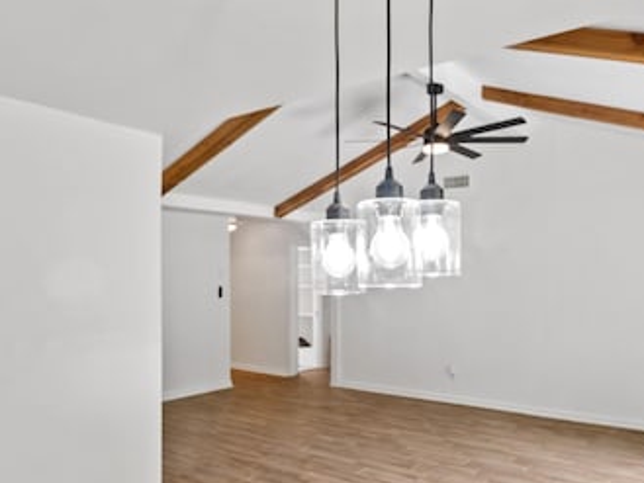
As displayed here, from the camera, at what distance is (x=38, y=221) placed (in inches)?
115

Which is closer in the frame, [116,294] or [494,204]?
[116,294]

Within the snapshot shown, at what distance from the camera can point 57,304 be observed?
2.98 metres

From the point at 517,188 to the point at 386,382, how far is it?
3.07 meters

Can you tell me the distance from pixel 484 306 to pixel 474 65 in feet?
9.84

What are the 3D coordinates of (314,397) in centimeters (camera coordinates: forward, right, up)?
(712, -10, -206)

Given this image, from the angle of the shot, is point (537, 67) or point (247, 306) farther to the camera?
point (247, 306)

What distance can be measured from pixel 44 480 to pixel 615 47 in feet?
13.0

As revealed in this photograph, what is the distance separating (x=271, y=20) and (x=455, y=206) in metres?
1.36

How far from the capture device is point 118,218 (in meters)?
3.28

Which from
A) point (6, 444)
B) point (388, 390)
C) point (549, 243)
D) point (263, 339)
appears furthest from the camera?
point (263, 339)

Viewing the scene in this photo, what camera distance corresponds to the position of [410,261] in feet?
4.89

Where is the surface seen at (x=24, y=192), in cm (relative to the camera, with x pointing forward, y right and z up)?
(287, -153, 25)

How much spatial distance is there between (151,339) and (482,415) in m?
4.21

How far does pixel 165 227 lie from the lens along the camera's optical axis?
23.7 ft

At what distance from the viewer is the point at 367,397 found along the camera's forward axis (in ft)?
23.4

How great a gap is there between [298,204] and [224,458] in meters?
3.82

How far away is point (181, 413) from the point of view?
6298 millimetres

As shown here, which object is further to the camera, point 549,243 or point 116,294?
point 549,243

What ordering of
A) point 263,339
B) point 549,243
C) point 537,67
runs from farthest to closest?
point 263,339
point 549,243
point 537,67

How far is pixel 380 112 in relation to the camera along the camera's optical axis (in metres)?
6.03

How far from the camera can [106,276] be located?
3223mm

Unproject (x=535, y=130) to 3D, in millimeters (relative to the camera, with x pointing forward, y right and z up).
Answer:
(6191, 2406, 1246)
